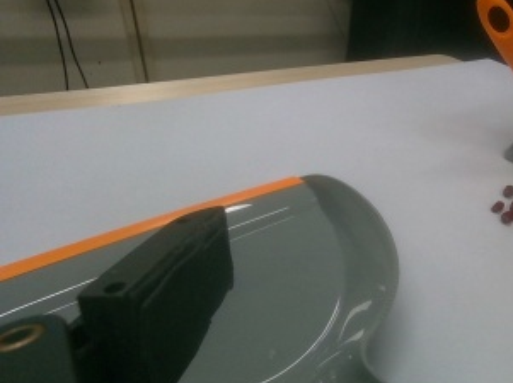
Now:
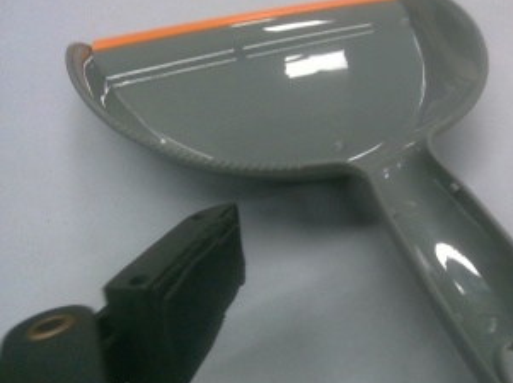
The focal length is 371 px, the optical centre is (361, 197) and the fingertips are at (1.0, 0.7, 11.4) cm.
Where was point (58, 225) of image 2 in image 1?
out of view
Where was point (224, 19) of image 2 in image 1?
[143, 224]
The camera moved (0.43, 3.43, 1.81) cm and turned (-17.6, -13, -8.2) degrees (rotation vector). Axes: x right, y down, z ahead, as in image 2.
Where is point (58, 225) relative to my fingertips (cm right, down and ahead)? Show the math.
Same point in image 1: out of view, so can't triangulate
Depth: about 13.6 cm
Right of the camera = (x - centre x) * depth / focal length = (58 - 361) * 13.6 / 371 = -11.1 cm
Down from the camera = (y - centre y) * depth / focal length = (225 - 197) * 13.6 / 371 = 1.0 cm
From the fingertips = (right, down, depth) - fingertips = (-11.1, 1.0, 13.6) - (1.0, 0.7, 11.4) = (-12.1, 0.3, 2.2) cm
Would closing now pinch that exact spot? no
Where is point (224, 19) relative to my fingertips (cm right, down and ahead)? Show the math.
Same point in image 1: (143, 224)
Lens distortion: small
With the camera's turn undone = (143, 224) rotated by (17.6, 13, 8.2) degrees = (246, 87)
Shift in y = 87 - 19 = 68 px
Pixels from centre = 87 - 197 = -110 px
Depth = (focal length * move down - pixels from centre * move ahead) / shift = (371 * 3.43 - (-110) * 1.81) / 68 = (1272.53 - (-199.1)) / 68 = 1471.63 / 68 = 21.6 cm
Right of the camera: about -8.1 cm
Down from the camera: about -10.5 cm
From the fingertips = (right, down, depth) - fingertips = (-8.1, -10.5, 21.6) - (1.0, 0.7, 11.4) = (-9.1, -11.2, 10.2) cm
Would closing now pinch that exact spot? no
